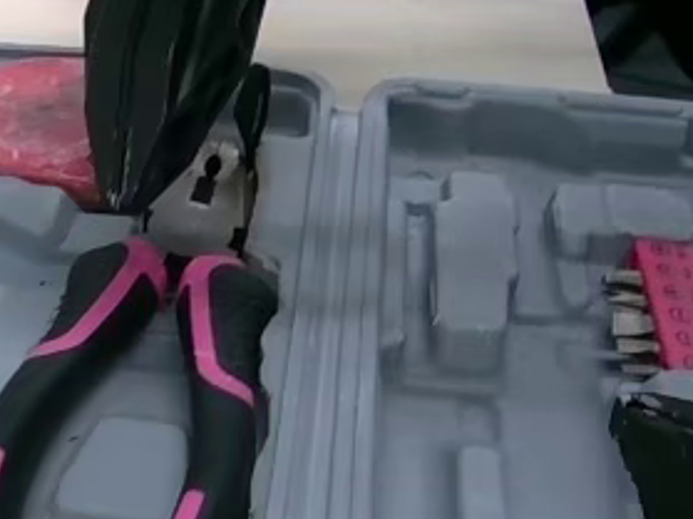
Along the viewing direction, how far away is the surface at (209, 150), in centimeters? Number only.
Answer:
26.8
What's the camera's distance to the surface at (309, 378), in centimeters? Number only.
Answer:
21.3
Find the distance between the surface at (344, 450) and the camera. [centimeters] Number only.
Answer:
19.6
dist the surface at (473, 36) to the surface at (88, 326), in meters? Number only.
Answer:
0.213
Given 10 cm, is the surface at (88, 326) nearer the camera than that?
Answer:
no
